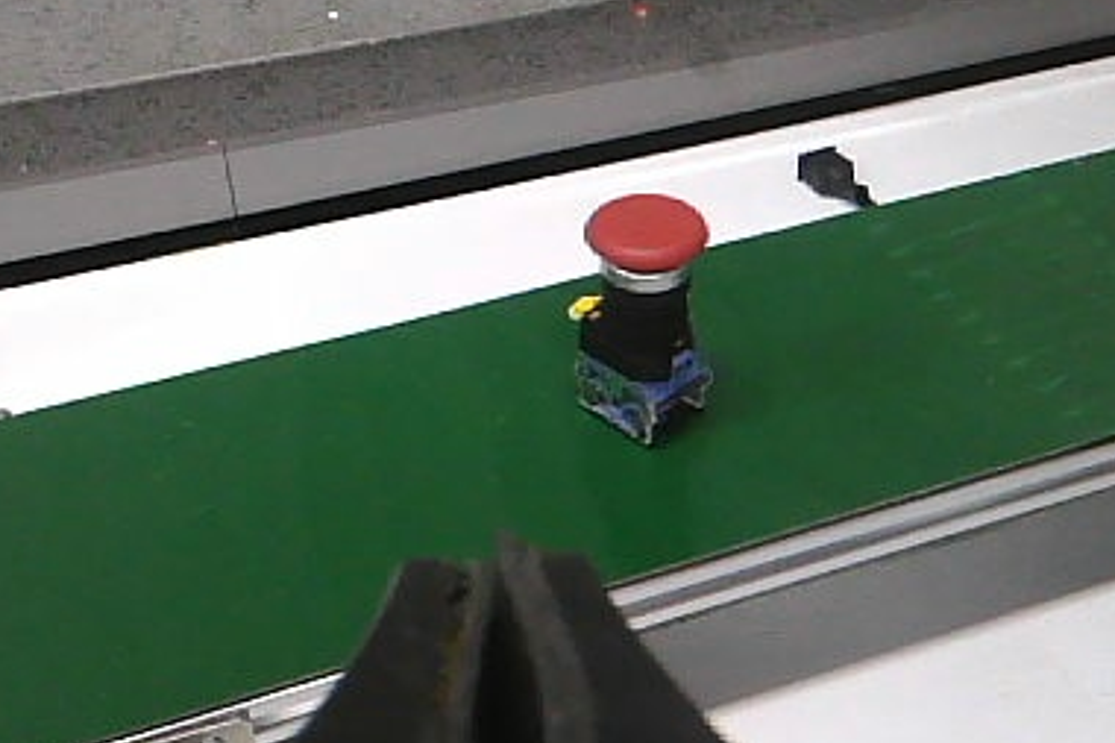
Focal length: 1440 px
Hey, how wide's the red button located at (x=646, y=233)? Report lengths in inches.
About 1.5 in, judging by the image.
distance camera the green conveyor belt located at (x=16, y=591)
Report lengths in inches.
It's roughly 17.2 in from the lens.
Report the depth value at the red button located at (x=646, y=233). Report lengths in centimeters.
It's about 43.6 cm away.
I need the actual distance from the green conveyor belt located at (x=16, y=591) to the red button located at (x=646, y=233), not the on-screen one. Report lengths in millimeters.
~218 mm
